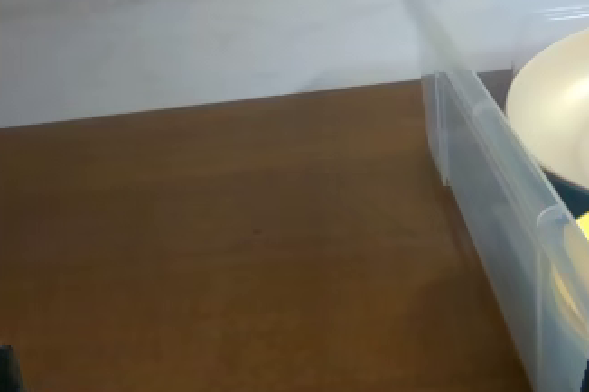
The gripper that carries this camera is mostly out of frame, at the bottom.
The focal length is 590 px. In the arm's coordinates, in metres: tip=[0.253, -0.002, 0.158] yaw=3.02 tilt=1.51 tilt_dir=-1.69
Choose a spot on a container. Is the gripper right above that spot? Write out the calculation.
Container: at (492, 13)
Spot straight below the gripper: below the image
Error right in the image ≈ 0.132 m
Error up in the image ≈ 0.378 m
Image right, in the arm's axes = (cos(yaw), sin(yaw)) = (cos(3.02), sin(3.02)) = (-0.993, 0.121)
Image up, in the arm's axes = (-sin(yaw), cos(yaw)) = (-0.121, -0.993)
Move = error right * image right + error up * image up = 0.132 * (-0.993, 0.121) + 0.378 * (-0.121, -0.993) = (-0.177, -0.359) m
New position = tip + move = (0.253, -0.002) + (-0.177, -0.359) = (0.076, -0.361) m
Distance to move = sqrt((-0.177)^2 + (-0.359)^2) = 0.400 m
Lined up (within 0.02 m)? 0.400 >= 0.02, so no
